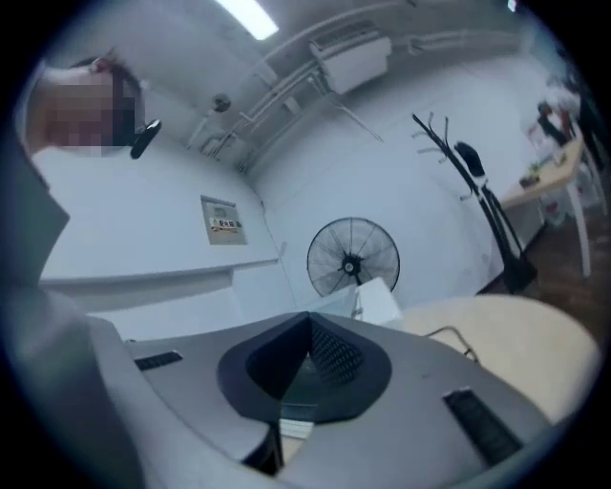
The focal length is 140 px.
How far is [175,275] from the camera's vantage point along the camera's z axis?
2.624 feet

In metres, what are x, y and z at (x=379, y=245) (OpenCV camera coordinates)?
(0.559, 0.045, 1.031)

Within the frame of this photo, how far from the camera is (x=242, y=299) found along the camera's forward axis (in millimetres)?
1152

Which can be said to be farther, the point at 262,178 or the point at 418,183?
the point at 262,178

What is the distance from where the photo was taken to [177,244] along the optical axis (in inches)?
32.37

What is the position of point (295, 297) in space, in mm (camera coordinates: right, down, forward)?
(-133, 711, 1710)

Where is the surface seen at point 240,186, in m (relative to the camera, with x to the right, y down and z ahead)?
(-0.931, -0.752, 1.861)

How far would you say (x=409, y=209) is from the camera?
1.242 meters

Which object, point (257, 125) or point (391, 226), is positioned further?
point (257, 125)

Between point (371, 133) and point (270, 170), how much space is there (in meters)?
1.436

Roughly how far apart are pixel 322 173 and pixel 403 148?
0.975 meters

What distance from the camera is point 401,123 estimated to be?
1.213 meters

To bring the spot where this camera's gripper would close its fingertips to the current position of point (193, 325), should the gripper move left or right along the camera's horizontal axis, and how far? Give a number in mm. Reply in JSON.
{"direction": "left", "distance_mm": 786}

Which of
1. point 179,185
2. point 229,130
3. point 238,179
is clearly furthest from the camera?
point 238,179

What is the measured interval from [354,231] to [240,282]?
108.7 centimetres

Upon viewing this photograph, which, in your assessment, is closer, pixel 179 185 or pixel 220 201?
pixel 179 185

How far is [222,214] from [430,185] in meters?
2.179

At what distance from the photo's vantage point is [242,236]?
1480 mm

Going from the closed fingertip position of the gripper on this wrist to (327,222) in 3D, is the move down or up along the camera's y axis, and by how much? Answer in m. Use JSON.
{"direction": "up", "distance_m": 0.257}

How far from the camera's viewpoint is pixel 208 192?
4.321 feet

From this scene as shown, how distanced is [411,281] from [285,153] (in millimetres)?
2205

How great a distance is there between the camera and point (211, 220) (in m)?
1.242

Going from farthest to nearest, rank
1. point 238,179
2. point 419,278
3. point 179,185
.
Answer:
point 238,179 > point 419,278 > point 179,185

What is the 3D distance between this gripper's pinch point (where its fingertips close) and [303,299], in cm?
169.5

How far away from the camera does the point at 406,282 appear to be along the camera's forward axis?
4.033ft

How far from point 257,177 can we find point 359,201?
1.563 meters

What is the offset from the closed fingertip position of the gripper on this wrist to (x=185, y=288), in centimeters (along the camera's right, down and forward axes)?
(-89.0, 31.1, 75.3)
